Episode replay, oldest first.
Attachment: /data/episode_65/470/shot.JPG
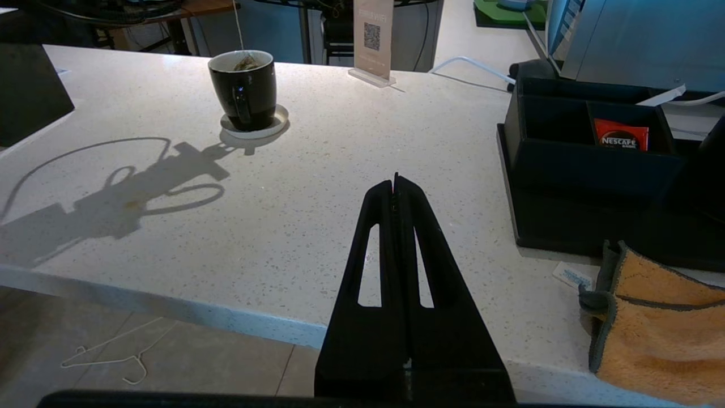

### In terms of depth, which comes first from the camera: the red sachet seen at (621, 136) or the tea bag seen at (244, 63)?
red sachet

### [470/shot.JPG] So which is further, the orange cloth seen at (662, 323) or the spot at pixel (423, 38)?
spot at pixel (423, 38)

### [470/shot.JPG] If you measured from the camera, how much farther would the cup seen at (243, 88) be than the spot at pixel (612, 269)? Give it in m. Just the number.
0.148

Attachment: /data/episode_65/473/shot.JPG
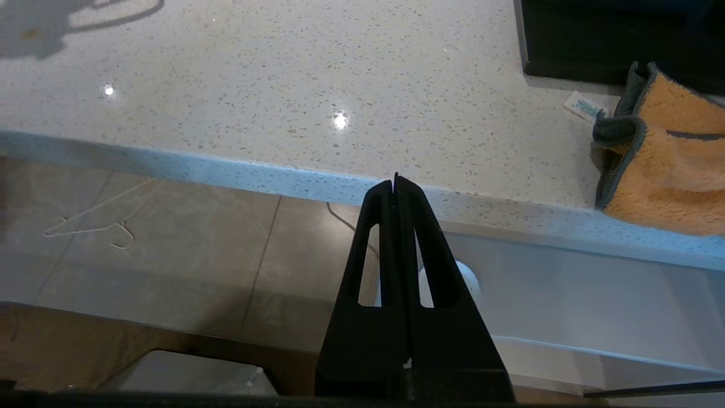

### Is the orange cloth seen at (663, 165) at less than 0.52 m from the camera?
Yes

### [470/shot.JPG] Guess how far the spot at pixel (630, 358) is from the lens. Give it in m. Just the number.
0.263

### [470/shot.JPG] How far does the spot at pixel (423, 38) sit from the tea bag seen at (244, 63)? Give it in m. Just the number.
1.386

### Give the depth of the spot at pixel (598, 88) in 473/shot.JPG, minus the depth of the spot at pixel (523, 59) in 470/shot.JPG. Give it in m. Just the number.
-0.420

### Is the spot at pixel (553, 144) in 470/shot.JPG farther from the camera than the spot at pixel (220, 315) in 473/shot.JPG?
No

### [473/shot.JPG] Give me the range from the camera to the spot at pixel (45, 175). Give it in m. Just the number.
1.256

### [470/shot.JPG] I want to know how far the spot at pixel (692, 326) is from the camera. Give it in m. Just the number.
0.276

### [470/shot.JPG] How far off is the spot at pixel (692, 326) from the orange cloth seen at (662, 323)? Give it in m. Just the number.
0.028

